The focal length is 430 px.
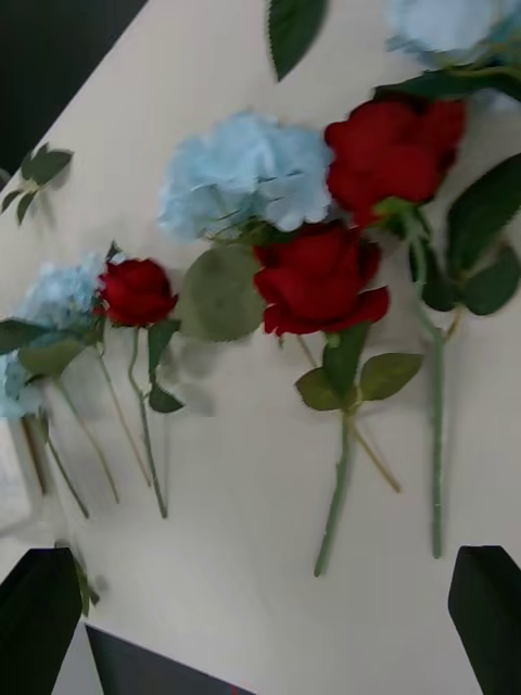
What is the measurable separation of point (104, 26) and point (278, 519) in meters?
1.878

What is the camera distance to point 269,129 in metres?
0.263

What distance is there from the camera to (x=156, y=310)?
16.60 inches

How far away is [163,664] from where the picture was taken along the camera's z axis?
2.101 meters

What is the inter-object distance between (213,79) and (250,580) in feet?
1.619

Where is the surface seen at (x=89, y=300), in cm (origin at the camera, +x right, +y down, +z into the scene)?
(-17.5, -5.2, 45.2)

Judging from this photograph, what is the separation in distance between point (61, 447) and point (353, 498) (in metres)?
0.512

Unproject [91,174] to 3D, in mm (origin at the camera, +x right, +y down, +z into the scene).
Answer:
(-197, -211, 511)

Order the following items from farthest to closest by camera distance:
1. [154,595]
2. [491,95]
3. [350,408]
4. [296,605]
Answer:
1. [154,595]
2. [296,605]
3. [350,408]
4. [491,95]

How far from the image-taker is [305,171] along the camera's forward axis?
26.5cm

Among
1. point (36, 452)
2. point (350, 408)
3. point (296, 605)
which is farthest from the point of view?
point (36, 452)

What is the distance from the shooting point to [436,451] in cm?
29.7

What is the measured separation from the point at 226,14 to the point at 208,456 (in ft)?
1.354

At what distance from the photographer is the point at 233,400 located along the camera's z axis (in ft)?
1.390

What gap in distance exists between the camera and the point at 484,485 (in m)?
0.290

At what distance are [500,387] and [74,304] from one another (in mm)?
401

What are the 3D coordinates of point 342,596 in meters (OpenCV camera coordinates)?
(0.079, 0.223, 0.381)

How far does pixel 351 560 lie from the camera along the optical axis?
36.9cm

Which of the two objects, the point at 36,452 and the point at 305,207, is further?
the point at 36,452

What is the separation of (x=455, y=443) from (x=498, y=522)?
5.9 centimetres

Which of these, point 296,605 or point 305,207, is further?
point 296,605

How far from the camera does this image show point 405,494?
32.7 cm
